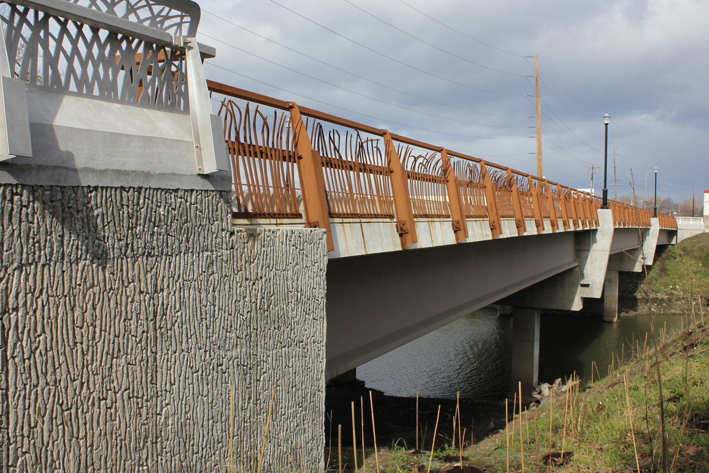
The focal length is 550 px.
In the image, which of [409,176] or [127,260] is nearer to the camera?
[127,260]

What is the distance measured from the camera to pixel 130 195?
3683 millimetres

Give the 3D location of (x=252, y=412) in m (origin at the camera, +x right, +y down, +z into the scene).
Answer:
(-0.82, 1.41, 4.50)

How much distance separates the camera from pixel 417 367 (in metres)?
22.4

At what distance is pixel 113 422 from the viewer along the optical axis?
3502 mm

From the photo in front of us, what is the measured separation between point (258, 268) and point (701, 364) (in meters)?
7.94

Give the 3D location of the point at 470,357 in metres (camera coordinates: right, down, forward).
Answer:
(5.13, 5.30, 24.25)

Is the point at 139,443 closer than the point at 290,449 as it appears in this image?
Yes

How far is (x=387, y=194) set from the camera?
7.02 m

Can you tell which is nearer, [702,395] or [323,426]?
[323,426]

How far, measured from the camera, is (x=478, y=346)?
26.4 m

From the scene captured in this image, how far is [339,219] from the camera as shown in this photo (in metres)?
5.92

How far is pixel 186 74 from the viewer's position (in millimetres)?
4442

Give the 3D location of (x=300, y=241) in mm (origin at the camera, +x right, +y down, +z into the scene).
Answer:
(-487, 43, 4984)

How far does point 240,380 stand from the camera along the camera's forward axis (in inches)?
173

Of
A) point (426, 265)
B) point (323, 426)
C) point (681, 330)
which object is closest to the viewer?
point (323, 426)

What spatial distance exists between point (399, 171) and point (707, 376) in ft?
18.6

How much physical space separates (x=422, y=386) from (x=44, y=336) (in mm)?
17455

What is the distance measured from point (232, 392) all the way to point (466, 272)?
24.2ft

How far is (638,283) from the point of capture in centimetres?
4088

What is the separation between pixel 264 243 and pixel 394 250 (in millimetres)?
2464

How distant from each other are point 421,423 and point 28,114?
11442mm

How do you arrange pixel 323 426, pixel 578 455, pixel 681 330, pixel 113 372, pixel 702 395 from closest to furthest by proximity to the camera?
pixel 113 372 < pixel 323 426 < pixel 578 455 < pixel 702 395 < pixel 681 330
